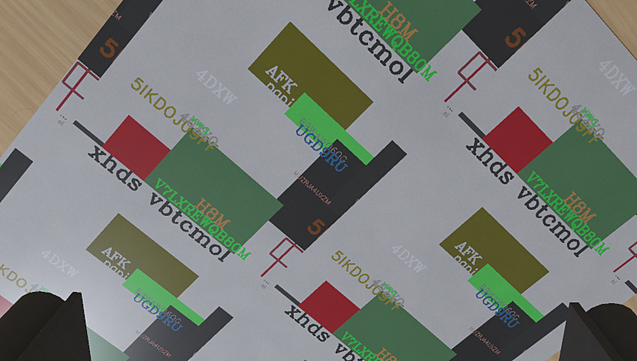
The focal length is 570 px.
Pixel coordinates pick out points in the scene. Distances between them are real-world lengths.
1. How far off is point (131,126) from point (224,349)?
9.8 cm
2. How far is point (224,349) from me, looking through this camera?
23.4 cm
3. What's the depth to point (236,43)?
18.9 cm
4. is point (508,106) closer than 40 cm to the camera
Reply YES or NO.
YES
